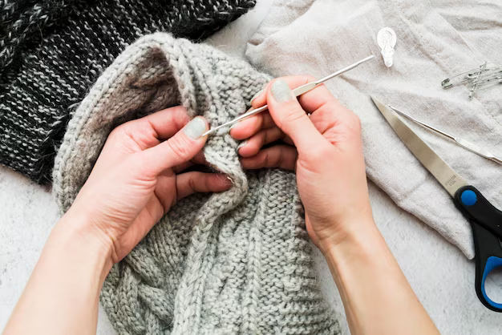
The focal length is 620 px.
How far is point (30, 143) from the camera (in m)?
0.49
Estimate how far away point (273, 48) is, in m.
0.49
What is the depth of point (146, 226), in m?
0.46
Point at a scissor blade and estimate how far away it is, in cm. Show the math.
Pixel: (423, 151)
Endpoints: (371, 97), (458, 188)
Apparent span = √((458 - 371)² + (188 - 97)²) = 126 px
Real span ≈ 10.0 cm
Distance = focal length · real span / apparent span = 620 · 10.0 / 126 = 49.2 cm
